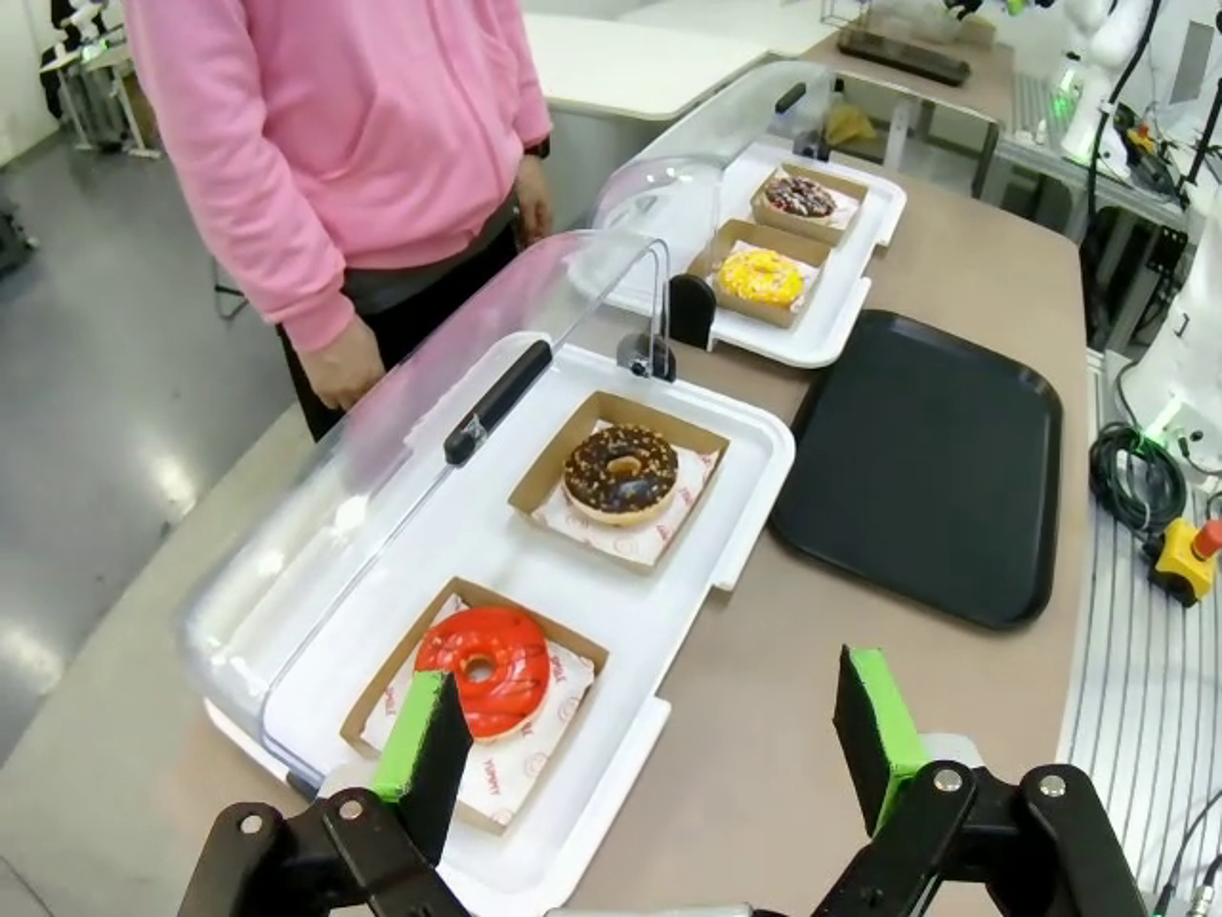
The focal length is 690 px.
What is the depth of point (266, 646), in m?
0.307
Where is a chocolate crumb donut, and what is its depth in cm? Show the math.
Location: (621, 476)
Edges: (564, 474), (676, 474)
Apparent size = 676 − 564 = 112 px
True size ≈ 9.0 cm
Distance from the camera = focal length × true size / apparent size = 690 × 9.0 / 112 = 55.4 cm
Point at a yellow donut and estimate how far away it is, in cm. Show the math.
Location: (757, 276)
Edges: (721, 268), (802, 284)
Apparent size = √((802 − 721)² + (284 − 268)²) = 83 px
True size ≈ 9.0 cm
Distance from the camera = focal length × true size / apparent size = 690 × 9.0 / 83 = 74.8 cm
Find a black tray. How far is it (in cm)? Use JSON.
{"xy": [923, 488], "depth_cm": 57.9}
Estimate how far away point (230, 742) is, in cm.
44.0
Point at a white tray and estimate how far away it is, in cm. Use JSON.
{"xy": [812, 342], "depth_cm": 68.7}
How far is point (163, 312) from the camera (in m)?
2.121
